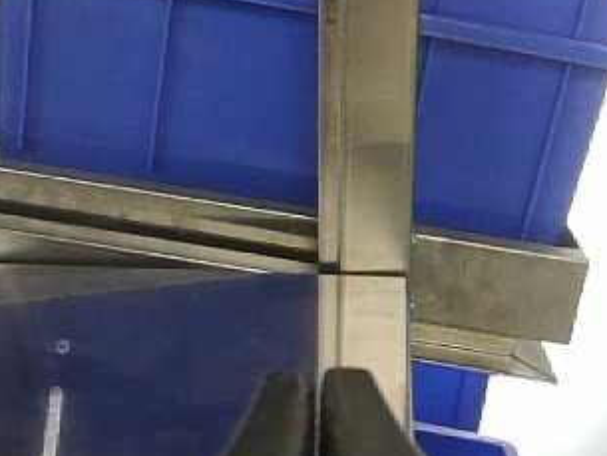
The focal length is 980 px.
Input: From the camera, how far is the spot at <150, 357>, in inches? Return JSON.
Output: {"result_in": 22.1}
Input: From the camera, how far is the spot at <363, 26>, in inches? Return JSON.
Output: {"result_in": 24.7}
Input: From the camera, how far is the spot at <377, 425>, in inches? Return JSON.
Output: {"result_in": 4.0}
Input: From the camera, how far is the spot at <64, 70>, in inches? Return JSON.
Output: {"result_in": 29.5}
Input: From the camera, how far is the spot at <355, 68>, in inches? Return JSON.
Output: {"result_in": 25.2}
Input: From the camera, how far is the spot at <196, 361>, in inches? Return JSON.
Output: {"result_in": 22.0}
